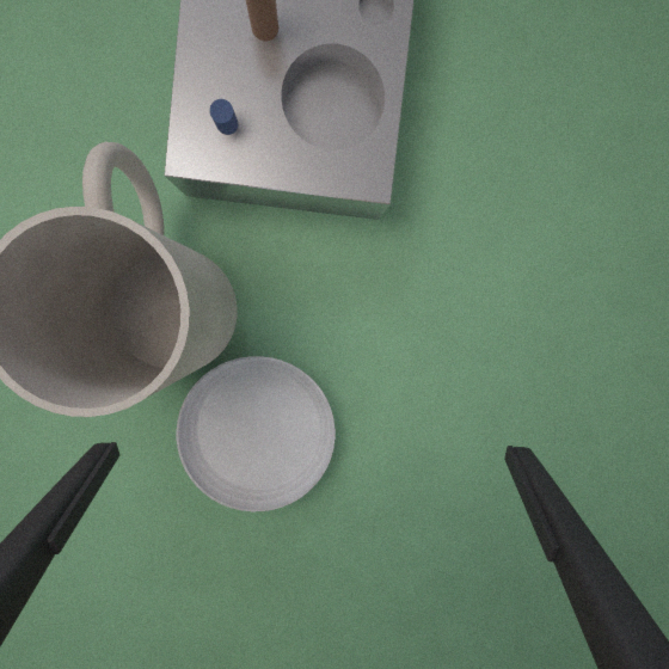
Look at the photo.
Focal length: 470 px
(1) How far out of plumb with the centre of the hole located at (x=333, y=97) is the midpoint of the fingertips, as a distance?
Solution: ~15 centimeters
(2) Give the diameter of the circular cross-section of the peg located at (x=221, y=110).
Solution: ~1 centimeter
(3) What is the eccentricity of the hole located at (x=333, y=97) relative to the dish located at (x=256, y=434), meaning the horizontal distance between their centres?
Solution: ~18 centimeters
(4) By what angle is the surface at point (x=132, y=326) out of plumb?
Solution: ~90 deg
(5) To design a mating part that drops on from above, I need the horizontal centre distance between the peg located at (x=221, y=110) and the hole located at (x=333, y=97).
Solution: ~5 centimeters
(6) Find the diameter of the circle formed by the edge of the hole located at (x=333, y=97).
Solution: ~5 centimeters
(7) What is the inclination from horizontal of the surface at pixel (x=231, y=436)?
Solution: ~0 deg
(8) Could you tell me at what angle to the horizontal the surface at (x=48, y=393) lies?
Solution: ~90 deg
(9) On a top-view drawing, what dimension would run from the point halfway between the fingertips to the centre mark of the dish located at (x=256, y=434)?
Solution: ~4 centimeters
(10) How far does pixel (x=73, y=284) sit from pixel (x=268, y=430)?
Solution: ~13 centimeters
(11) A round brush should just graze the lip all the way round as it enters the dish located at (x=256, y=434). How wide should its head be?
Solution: ~9 centimeters
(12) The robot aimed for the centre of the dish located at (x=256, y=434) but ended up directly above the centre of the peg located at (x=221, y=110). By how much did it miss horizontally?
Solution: ~16 centimeters
